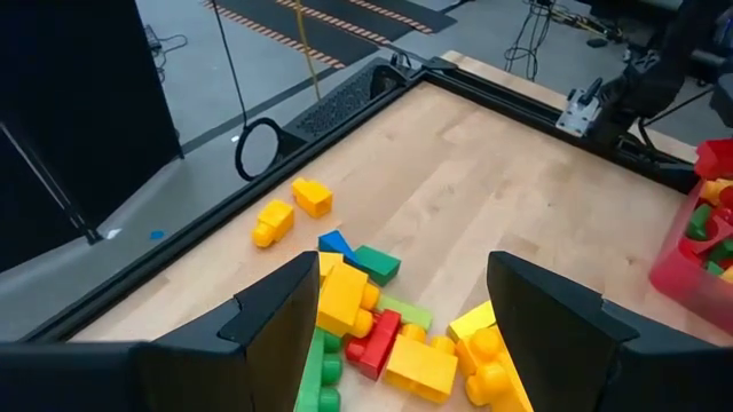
Which direction, left or right, do you sweep the long green brick near (x=416, y=315) to get it farther from the gripper, as the camera sees it?
=> right
With scissors working up from the picture's bottom, which of the small yellow block near (x=314, y=196) or the red two-stud plastic brick near (x=368, y=349) do they reach first?
=> the red two-stud plastic brick
